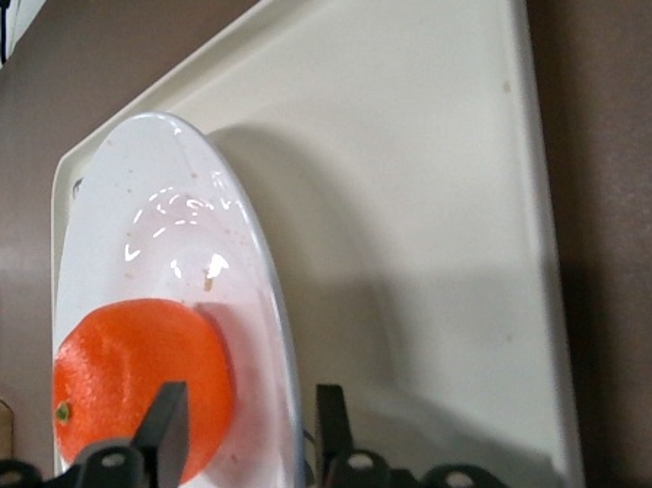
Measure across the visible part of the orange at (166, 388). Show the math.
Actual size ≈ 6.8 cm
Edges: (55, 369), (233, 400)
Apparent size = √((233 - 55)² + (400 - 369)²) = 181 px
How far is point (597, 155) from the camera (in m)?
0.127
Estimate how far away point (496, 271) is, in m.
0.143
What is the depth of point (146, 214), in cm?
26.7
